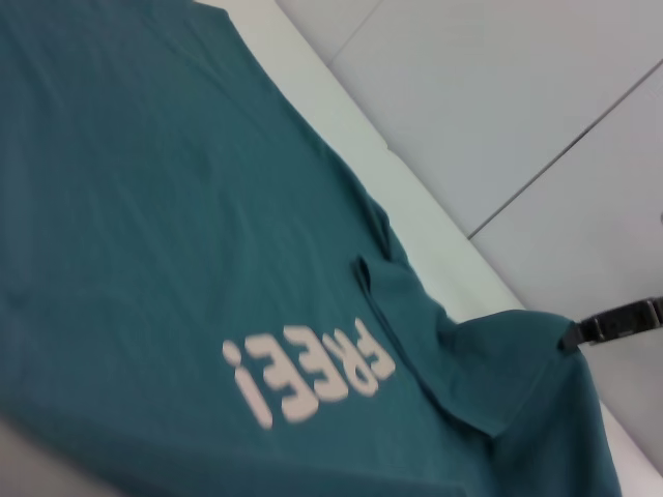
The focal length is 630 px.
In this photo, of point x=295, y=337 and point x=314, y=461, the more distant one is point x=295, y=337.
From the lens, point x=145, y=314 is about 32.5 centimeters away.
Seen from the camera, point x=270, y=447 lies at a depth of 32.7 centimeters.
